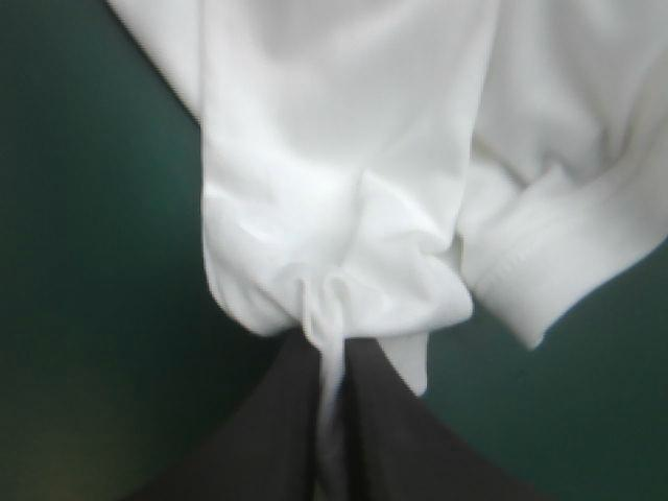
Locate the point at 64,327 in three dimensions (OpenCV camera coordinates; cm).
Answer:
(-8.5, 3.3, 16.7)

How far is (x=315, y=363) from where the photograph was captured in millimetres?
97

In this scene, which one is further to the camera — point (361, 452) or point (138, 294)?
point (138, 294)

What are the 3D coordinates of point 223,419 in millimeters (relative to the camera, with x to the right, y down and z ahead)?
(-34, 63, 169)

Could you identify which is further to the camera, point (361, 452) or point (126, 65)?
point (126, 65)

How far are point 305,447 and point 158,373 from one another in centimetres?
10.9

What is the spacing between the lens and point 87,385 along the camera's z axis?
0.546ft

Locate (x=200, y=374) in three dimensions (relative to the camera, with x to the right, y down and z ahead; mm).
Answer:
(-42, 49, 169)

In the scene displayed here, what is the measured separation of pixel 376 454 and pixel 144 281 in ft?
0.402

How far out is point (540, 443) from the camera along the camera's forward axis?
0.590 ft

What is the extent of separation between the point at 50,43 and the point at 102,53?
1.7 centimetres

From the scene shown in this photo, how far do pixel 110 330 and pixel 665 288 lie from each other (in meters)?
0.193

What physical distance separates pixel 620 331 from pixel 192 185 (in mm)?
158

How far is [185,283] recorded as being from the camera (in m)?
0.172

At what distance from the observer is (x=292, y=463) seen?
0.066m

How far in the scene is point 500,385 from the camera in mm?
178

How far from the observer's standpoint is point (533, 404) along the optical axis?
0.590 feet

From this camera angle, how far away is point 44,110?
6.72 inches

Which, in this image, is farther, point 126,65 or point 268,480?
point 126,65

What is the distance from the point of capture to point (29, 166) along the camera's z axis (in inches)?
6.64

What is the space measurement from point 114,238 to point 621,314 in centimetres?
17.7
